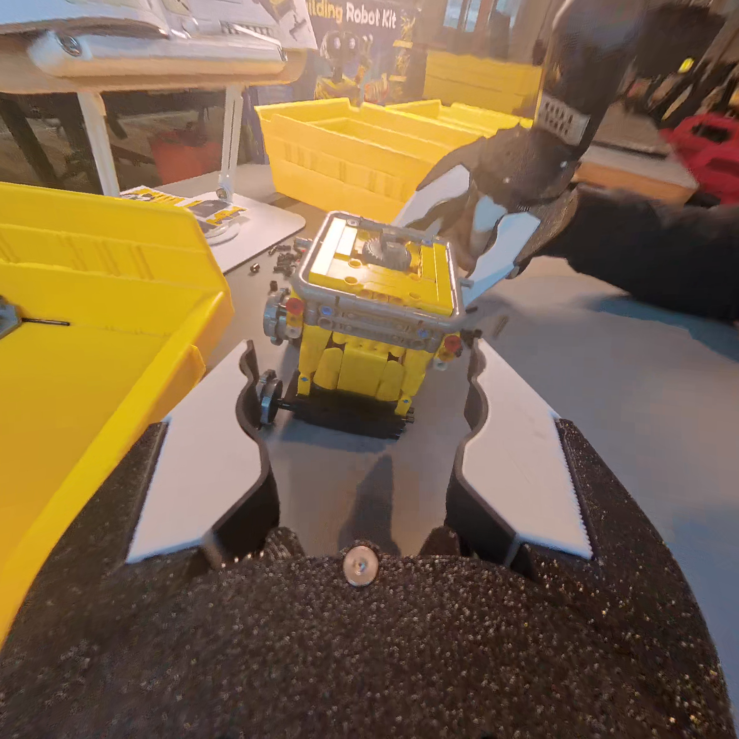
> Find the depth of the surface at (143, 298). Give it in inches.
The surface at (143, 298) sits about 9.3 inches away.
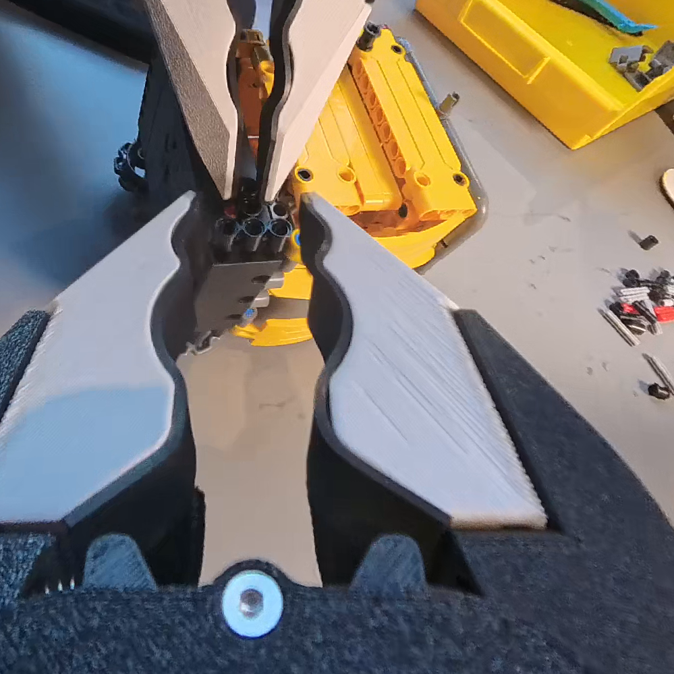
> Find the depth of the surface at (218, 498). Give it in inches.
The surface at (218, 498) sits about 8.7 inches away.
